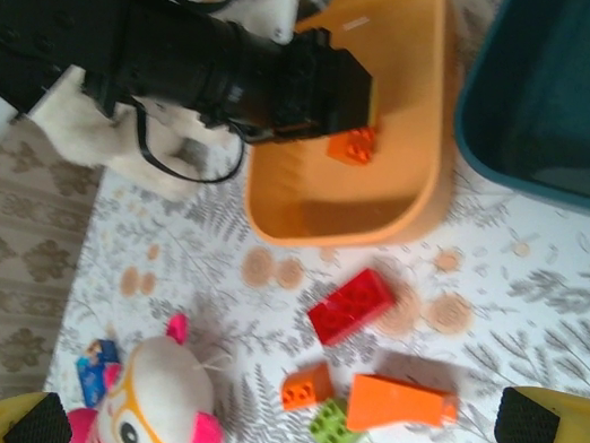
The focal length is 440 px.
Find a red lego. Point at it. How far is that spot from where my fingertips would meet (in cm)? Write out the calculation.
Where the fingertips would meet: at (283, 410), depth ≈ 9.3 cm
Red lego: at (361, 300), depth ≈ 33.2 cm
Forward = object depth − fingertip depth = 33.2 − 9.3 = 23.9 cm
Right of the fingertips ≈ 6.1 cm
Down from the fingertips ≈ 0.8 cm
Distance = √(forward² + right² + down²) = √(23.9² + 6.1² + 0.8²) = 24.7 cm
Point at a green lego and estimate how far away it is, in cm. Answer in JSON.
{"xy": [328, 428], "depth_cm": 32.6}
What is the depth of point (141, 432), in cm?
36.5
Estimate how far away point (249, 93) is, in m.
0.268
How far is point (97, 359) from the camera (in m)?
0.523
